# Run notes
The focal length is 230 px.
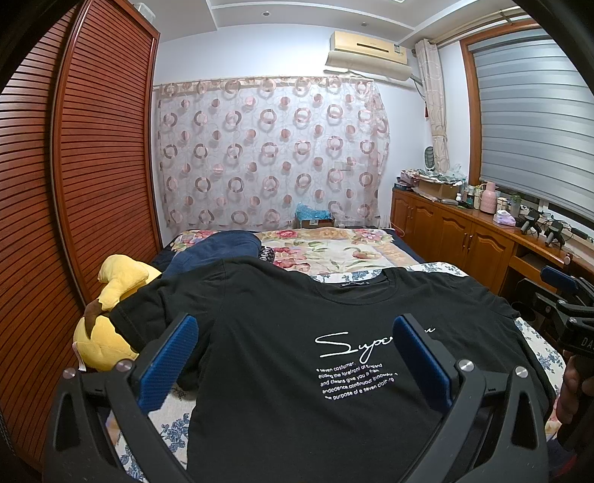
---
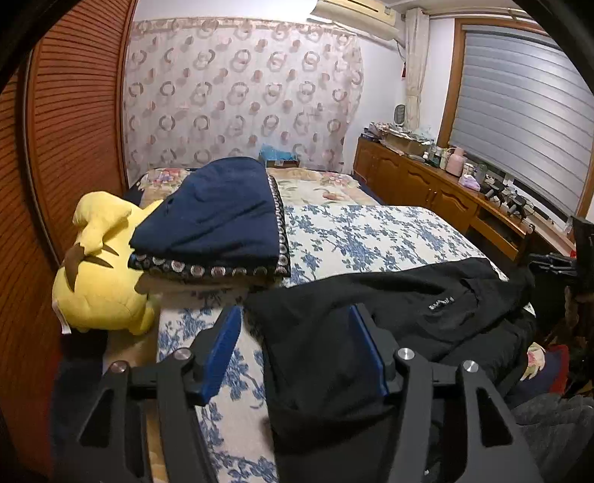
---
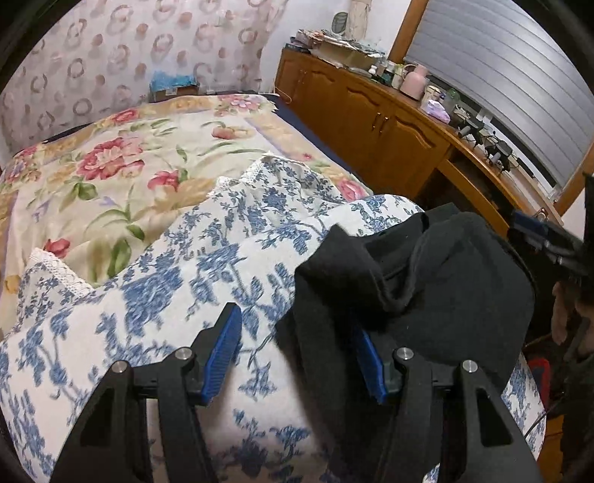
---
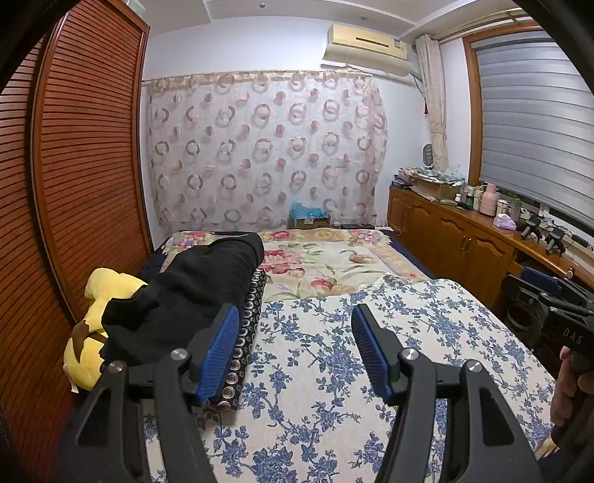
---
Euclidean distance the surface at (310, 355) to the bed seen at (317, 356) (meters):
0.012
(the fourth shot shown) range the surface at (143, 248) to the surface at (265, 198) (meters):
1.248
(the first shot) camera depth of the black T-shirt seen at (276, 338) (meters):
0.281
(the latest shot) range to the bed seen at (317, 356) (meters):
0.317
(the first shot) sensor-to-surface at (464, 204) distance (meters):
1.504
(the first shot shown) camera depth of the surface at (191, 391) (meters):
0.216
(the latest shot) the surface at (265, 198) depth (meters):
2.107
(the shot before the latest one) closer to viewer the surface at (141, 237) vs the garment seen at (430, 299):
garment seen at (430, 299)
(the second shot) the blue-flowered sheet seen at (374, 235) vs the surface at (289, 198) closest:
blue-flowered sheet seen at (374, 235)
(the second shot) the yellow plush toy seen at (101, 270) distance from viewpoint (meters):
0.341
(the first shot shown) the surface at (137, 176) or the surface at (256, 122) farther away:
surface at (256, 122)
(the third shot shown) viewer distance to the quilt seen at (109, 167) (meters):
0.524
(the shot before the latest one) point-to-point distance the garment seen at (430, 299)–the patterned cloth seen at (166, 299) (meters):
0.167
